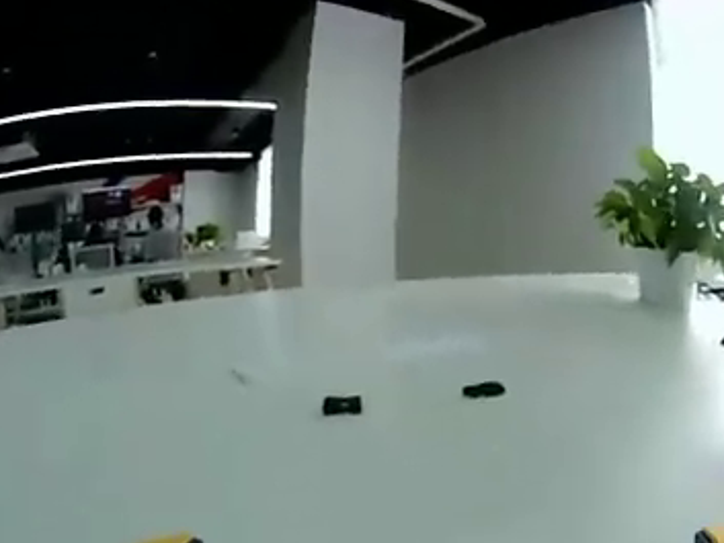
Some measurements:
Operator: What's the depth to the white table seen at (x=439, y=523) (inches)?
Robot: Approximately 6.7 inches.
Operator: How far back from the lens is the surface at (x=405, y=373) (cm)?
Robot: The depth is 39.1 centimetres.
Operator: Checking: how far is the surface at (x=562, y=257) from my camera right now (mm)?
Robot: It's about 2433 millimetres away.
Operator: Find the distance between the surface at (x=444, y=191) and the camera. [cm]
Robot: I'd say 322.6 centimetres.
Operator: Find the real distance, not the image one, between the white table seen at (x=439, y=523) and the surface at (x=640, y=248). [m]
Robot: It comes to 0.897 metres.
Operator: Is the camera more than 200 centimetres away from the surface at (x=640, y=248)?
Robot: No.
